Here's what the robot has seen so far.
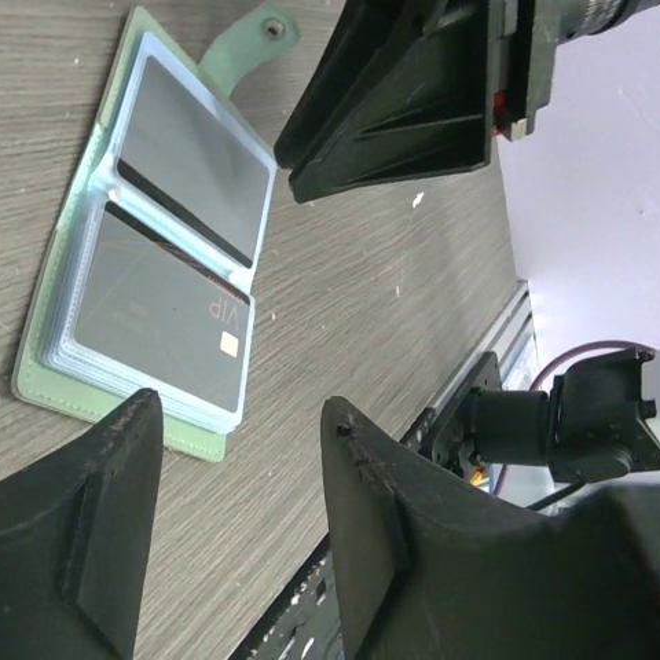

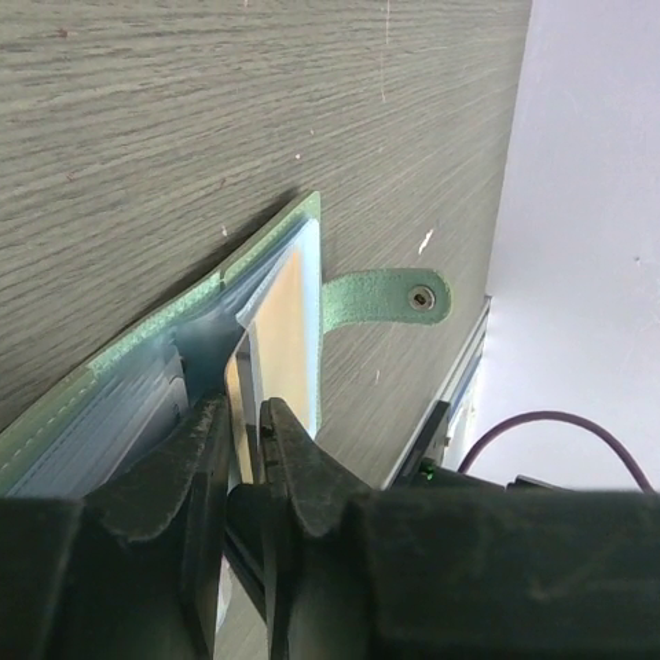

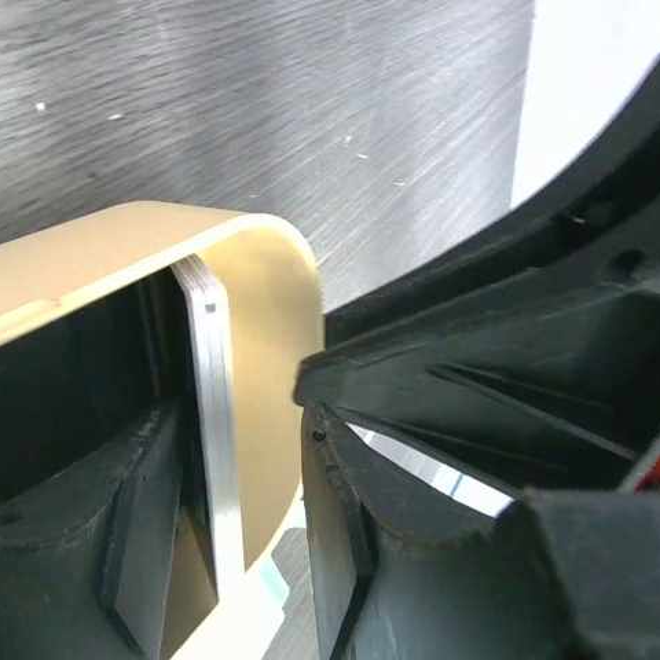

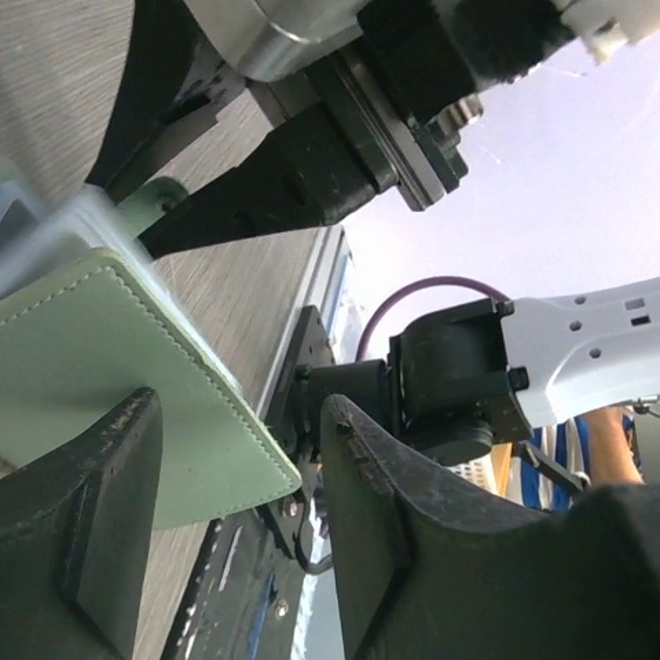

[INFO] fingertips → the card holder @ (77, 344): 4.2 cm
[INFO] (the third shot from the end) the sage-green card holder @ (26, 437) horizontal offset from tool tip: left 3.8 cm
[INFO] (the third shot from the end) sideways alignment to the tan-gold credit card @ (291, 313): right 1.5 cm
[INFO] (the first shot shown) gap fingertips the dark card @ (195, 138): 14.0 cm
